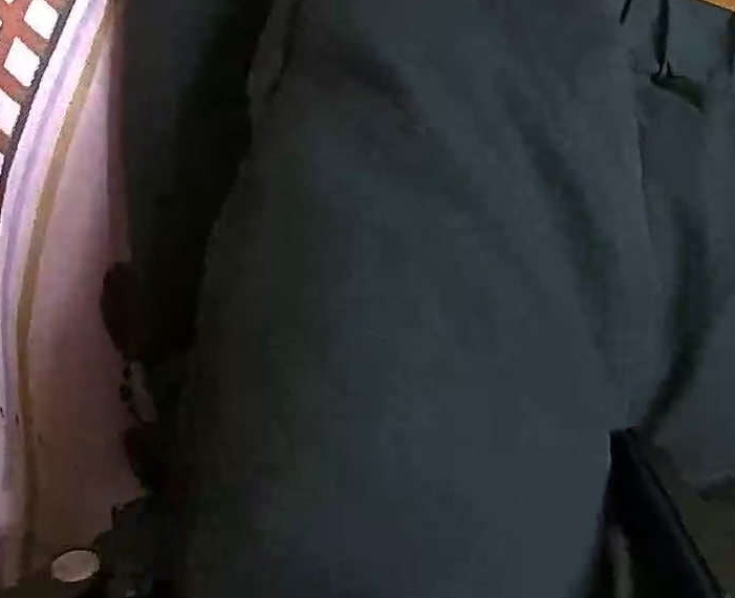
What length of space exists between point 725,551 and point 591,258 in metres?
0.05

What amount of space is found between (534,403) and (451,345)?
0.01m

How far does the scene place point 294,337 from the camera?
0.07 m

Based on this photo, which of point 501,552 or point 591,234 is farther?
point 591,234

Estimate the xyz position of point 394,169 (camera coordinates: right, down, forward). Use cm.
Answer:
(0.3, -1.6, 8.0)

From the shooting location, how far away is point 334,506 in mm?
69

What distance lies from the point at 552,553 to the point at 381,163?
5.5 cm

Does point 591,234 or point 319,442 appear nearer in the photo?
point 319,442

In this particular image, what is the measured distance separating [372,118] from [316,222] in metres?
0.02

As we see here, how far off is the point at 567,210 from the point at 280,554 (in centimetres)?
6.4

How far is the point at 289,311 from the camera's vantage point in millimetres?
73

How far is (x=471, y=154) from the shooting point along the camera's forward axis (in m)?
0.09

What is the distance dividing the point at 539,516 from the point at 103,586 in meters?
0.06

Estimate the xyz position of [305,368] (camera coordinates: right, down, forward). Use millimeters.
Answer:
(-7, 8, 71)

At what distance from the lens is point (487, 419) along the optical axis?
78 mm

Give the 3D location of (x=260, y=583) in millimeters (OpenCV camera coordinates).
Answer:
(-12, 32, 67)

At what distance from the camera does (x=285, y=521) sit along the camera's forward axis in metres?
0.07

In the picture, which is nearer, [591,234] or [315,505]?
[315,505]

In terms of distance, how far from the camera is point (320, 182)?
0.08 metres

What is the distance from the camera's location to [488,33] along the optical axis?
0.305ft

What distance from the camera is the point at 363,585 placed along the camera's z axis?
67 millimetres
